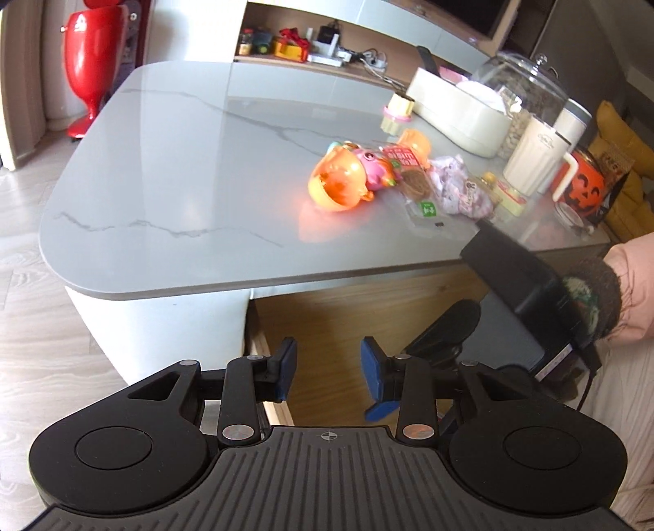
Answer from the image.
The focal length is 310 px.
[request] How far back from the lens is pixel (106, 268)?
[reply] ~6 in.
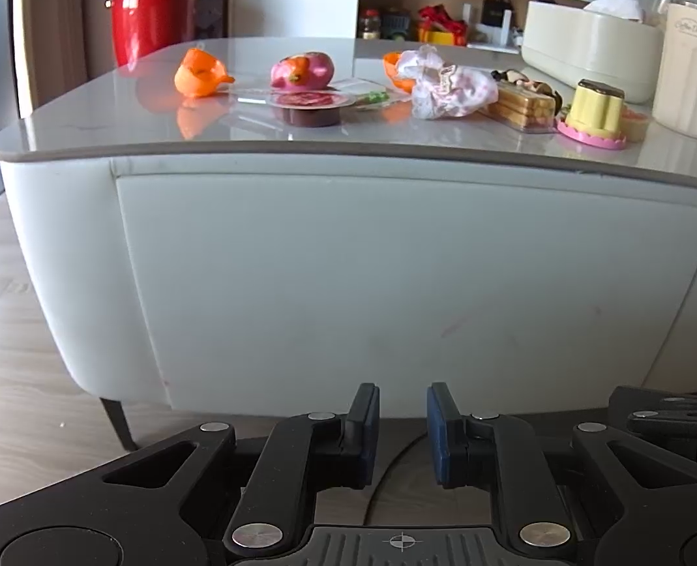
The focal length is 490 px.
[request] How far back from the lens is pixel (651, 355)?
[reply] ~15 in.
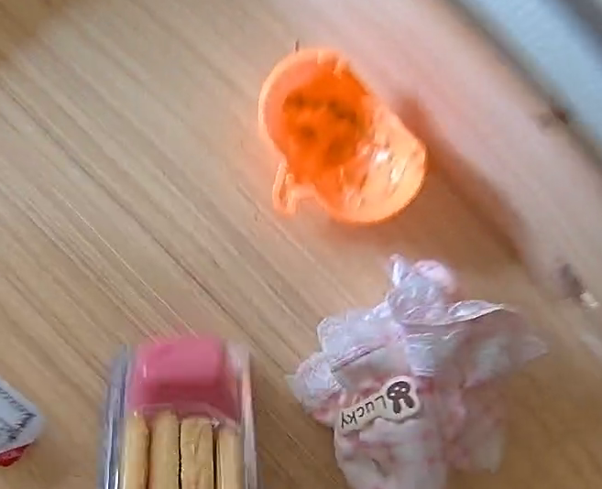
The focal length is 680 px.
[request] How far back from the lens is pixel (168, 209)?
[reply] ~9 in.
